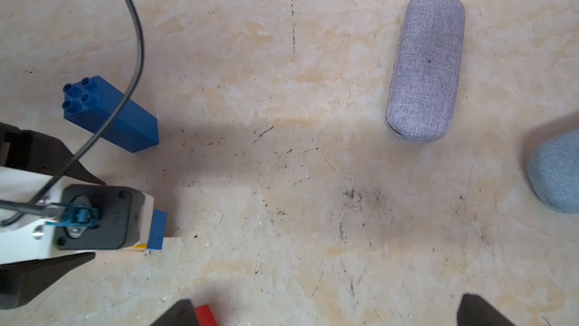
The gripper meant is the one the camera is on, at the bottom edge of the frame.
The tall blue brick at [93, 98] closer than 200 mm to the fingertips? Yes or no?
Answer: No
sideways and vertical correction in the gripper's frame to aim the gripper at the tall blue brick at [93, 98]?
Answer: 206 mm to the left, 29 mm up
